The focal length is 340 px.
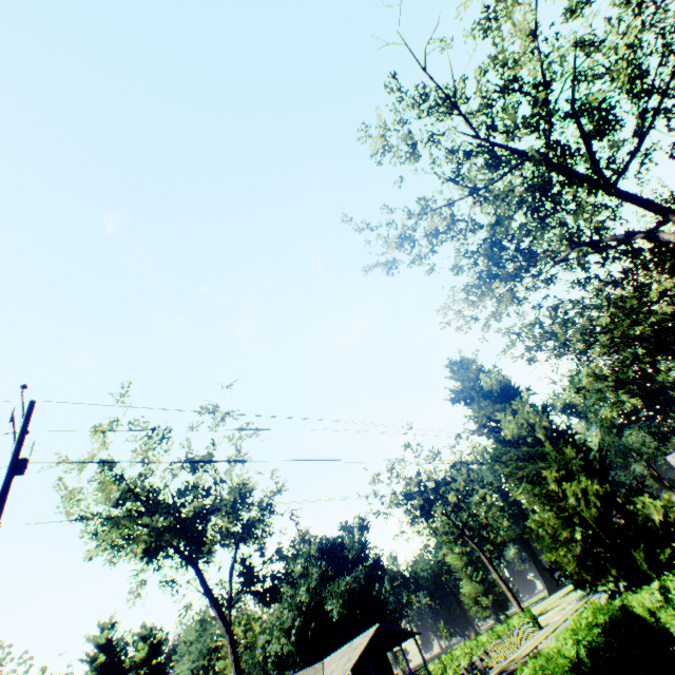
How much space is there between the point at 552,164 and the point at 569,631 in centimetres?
1739

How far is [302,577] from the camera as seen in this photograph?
5791 centimetres

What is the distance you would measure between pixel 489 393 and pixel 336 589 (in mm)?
43823

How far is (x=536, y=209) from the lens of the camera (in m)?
17.7

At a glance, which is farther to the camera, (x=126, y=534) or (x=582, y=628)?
(x=126, y=534)

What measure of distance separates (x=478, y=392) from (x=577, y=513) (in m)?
7.97

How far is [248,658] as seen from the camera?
54.2 m

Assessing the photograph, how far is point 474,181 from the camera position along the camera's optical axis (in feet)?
57.0

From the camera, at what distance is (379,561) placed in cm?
5509

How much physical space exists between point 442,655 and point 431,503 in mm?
15997

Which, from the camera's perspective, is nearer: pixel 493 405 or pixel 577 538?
pixel 577 538

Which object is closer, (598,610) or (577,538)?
(598,610)

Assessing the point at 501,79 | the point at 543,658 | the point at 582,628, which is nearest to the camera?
the point at 543,658

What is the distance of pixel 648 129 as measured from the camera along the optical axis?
13867 mm

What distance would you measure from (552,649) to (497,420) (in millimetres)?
13901

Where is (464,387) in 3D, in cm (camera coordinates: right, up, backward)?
(885, -349, -2350)

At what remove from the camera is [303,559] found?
197ft

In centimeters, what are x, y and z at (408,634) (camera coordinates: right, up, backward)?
(797, -3324, -3778)

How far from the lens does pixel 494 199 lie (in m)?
16.0

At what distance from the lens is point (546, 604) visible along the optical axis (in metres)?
59.8

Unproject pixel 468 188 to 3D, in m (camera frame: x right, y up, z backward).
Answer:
(6.35, 7.21, -16.31)

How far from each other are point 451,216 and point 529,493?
17.1 m

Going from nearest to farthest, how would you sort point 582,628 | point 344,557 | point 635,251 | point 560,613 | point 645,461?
point 582,628
point 635,251
point 560,613
point 344,557
point 645,461
